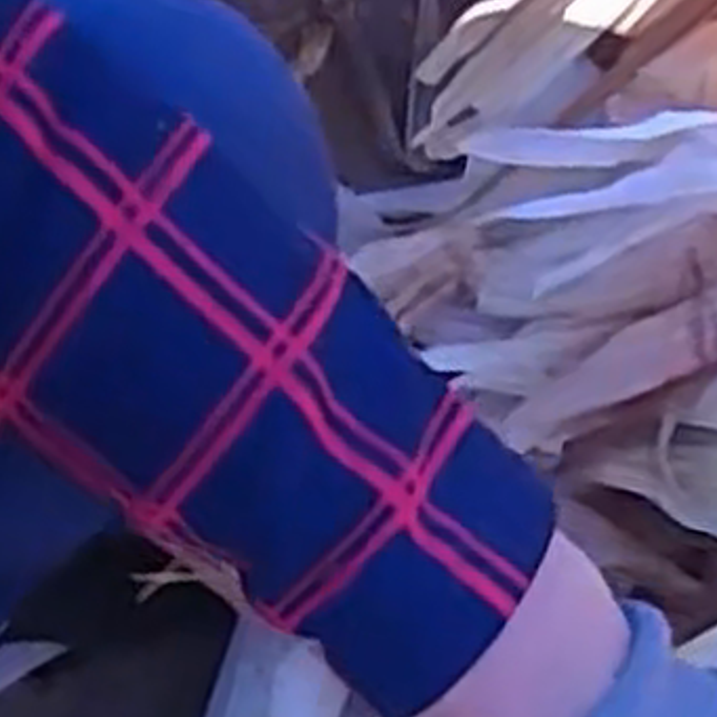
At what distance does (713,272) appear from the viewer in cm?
63.9

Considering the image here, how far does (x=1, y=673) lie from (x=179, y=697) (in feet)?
0.289

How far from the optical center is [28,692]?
29.22 inches

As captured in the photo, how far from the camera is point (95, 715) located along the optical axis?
734mm

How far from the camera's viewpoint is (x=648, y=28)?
25.22 inches

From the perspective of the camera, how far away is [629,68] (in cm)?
66.1

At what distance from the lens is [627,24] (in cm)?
60.9

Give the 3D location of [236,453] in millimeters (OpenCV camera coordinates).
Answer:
(-25, 19, 318)

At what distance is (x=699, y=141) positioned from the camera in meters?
0.599

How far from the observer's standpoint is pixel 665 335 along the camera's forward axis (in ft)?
2.162

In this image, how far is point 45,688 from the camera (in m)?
0.741

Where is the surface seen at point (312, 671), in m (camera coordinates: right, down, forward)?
(-0.021, 0.143, 0.709)

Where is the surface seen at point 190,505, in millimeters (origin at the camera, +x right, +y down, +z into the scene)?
(-35, 30, 324)
